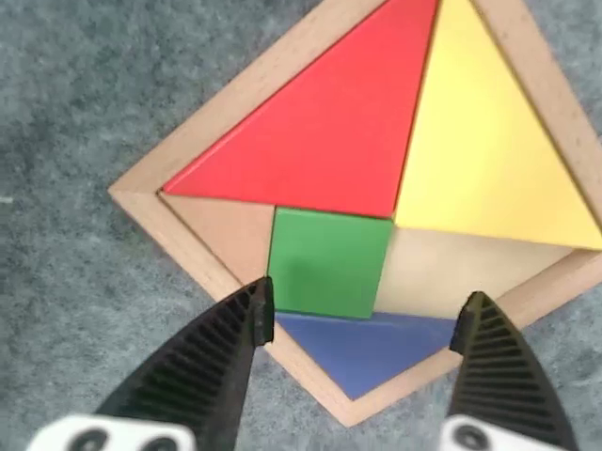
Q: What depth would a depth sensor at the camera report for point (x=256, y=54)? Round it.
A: 0.12 metres
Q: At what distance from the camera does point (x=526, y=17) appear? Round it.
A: 0.11 metres
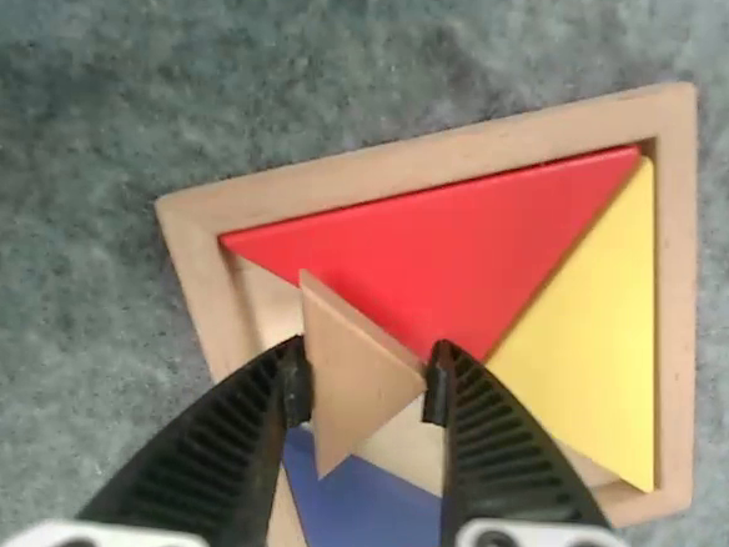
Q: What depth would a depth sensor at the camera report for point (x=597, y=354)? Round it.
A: 0.15 metres
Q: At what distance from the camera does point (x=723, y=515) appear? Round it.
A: 0.18 metres
